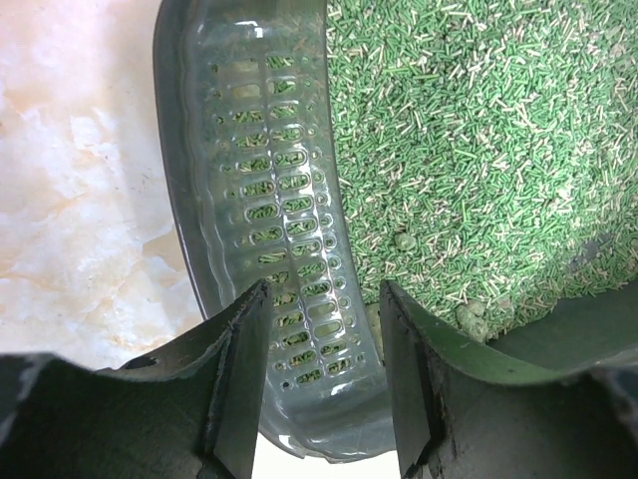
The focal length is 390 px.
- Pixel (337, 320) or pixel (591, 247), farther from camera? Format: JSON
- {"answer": "pixel (591, 247)"}
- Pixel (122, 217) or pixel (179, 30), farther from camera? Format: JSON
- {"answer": "pixel (122, 217)"}
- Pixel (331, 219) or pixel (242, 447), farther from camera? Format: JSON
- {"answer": "pixel (331, 219)"}
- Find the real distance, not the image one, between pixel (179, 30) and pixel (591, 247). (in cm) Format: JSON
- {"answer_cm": 31.5}
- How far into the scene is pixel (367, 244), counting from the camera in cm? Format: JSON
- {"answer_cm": 24.8}
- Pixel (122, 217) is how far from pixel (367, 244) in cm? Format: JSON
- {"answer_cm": 14.7}
